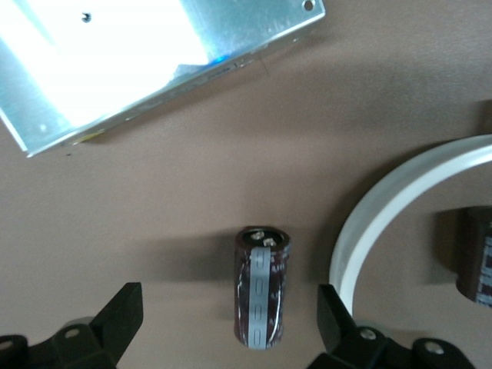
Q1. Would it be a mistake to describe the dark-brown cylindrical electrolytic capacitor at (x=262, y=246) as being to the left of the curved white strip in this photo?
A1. No

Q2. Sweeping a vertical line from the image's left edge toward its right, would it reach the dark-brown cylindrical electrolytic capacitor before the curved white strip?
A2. Yes

